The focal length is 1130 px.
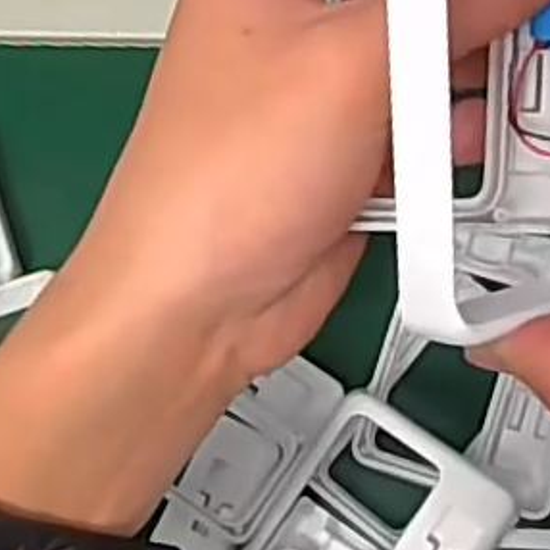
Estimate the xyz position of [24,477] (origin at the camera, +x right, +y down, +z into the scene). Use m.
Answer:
(-0.053, 0.043, 0.239)

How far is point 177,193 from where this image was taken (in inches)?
8.60

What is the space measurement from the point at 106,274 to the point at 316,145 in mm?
49

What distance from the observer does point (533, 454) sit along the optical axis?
1.207 feet

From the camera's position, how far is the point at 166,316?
0.720 ft

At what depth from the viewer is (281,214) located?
21.7 centimetres

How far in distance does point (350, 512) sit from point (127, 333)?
7.26 inches

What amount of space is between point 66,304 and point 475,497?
16.8 cm

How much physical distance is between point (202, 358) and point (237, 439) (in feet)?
0.498

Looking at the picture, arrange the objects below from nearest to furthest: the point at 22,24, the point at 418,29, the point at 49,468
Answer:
1. the point at 418,29
2. the point at 49,468
3. the point at 22,24

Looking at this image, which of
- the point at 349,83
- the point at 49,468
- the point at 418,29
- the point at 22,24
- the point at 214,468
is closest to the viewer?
the point at 418,29

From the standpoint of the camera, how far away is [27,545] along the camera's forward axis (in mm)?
249

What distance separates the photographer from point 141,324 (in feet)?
0.716

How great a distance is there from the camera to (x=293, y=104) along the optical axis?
0.700 ft

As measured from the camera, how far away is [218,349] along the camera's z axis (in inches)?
9.27

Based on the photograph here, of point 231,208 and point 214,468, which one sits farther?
point 214,468

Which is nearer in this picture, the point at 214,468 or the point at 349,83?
the point at 349,83

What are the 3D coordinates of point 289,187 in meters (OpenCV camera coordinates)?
(0.003, -0.017, 0.216)

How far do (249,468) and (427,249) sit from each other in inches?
7.67

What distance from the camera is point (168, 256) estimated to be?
8.59 inches

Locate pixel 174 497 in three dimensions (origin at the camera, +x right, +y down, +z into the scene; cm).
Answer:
(-3.3, 7.4, 37.3)

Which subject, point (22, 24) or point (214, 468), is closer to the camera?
point (214, 468)

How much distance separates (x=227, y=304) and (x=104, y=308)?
24 mm
